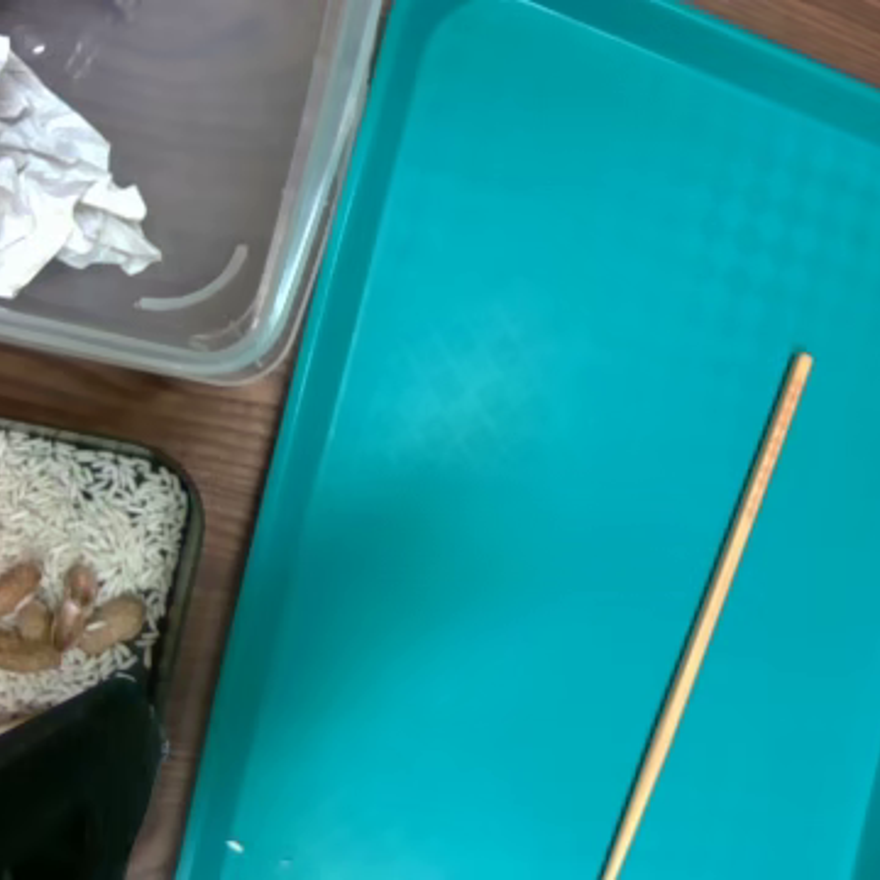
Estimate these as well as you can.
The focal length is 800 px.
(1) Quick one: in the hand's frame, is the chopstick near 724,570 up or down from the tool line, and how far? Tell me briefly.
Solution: It's 12.2 centimetres down in the gripper's frame.
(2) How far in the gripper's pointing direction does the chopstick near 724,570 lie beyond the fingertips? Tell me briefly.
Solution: Close to 20.4 centimetres.
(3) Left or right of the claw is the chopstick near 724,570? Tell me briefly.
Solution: Right, judging by the image.
